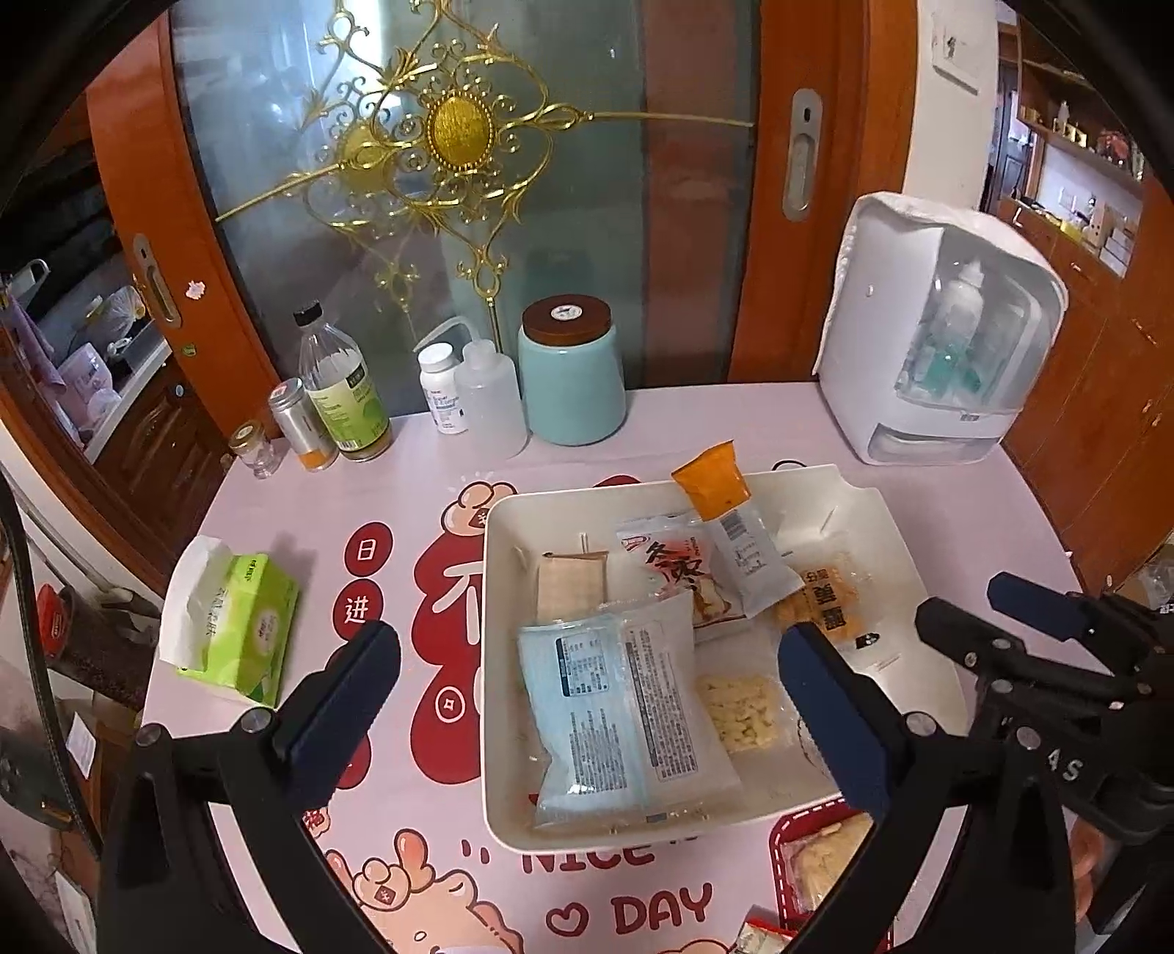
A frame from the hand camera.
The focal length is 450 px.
When rendering a z-buffer whose values increase with distance from the camera, which has the smaller value, the teal jar or the pale blue pack at pixel [617, 720]? The pale blue pack
If the gripper drifted off the teal jar and ended up over the green tissue pack at pixel [235, 632], which way did it drift, left or right? Left
Which of the pale blue pack at pixel [617, 720] or the green tissue pack at pixel [235, 632] would come nearer the other if slid leftward in the camera's view? The pale blue pack
If the picture loses rows of pixels from its bottom, does the green tissue pack at pixel [235, 632] outlast the teal jar? No
If pixel size alone were used to judge real size, would that method overestimate or underestimate the teal jar relative to the pale blue pack at pixel [617, 720]? Underestimate
If this photo were rotated 90 degrees clockwise, would the white cabinet at pixel [947, 331] end up nearer the bottom or top? Bottom
